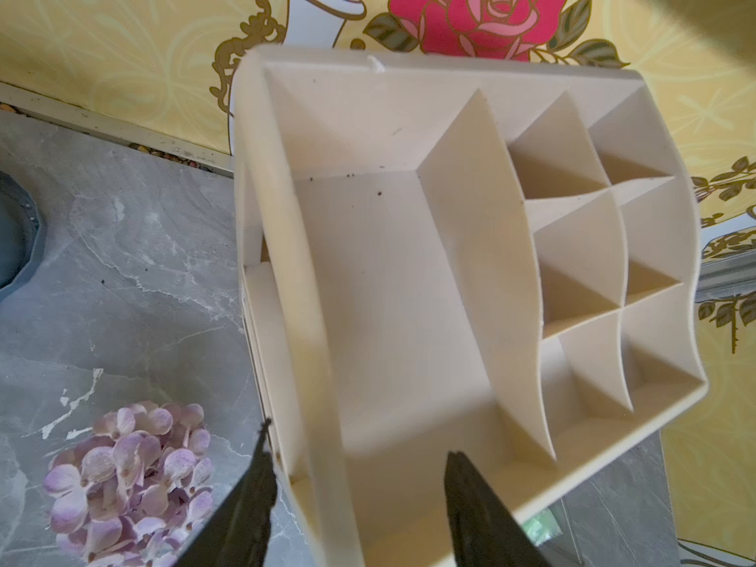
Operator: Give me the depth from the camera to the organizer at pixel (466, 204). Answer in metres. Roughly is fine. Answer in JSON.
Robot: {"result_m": 0.15}
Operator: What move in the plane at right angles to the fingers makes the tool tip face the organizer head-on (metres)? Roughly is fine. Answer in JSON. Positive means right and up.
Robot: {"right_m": 0.05, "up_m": 0.05}
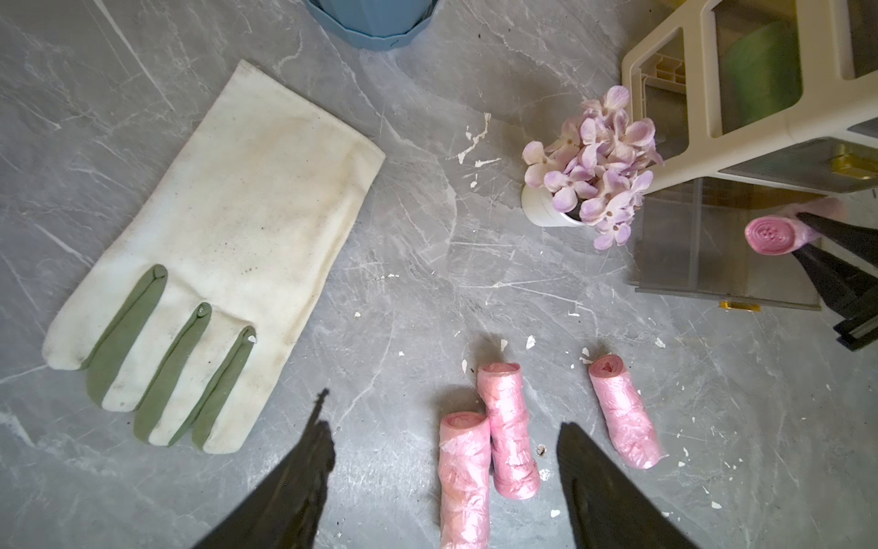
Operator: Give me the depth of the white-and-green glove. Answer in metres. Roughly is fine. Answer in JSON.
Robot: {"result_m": 0.23}
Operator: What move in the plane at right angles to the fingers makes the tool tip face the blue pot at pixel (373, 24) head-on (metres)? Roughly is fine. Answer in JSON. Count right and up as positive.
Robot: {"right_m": -0.06, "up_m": 0.14}
